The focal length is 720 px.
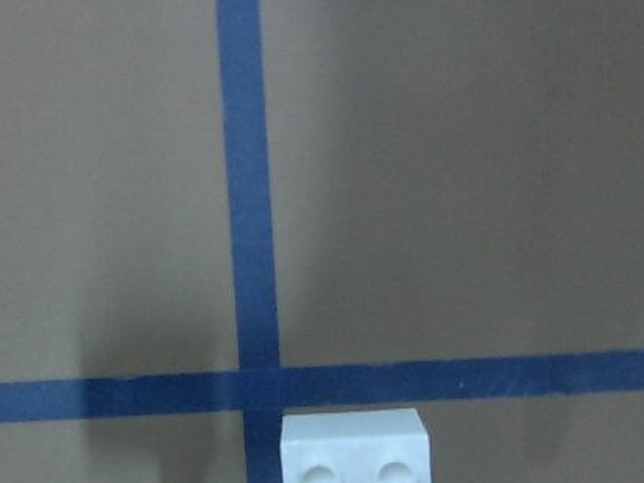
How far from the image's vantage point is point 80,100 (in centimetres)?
16.5

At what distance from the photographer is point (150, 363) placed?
0.555 ft

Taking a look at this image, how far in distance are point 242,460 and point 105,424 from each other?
0.03 metres

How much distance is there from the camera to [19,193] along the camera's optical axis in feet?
0.54

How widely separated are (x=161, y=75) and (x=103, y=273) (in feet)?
0.16

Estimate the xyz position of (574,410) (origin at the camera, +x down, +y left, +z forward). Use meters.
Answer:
(0.040, -0.060, 0.173)

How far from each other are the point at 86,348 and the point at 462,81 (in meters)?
0.11

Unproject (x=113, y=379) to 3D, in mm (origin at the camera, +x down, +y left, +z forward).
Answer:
(33, 50, 169)

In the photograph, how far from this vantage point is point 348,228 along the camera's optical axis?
16.9 centimetres

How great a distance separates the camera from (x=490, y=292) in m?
0.17

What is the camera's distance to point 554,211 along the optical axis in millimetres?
170

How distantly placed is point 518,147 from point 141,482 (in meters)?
0.12

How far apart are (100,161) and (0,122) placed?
0.080ft

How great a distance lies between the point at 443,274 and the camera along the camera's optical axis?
170mm

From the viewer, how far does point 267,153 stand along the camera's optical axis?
0.17 m

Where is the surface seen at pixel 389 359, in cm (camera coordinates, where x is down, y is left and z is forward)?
(2.8, -1.6, 17.1)

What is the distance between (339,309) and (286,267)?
1.6 cm

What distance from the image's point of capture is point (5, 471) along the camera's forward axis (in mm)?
170
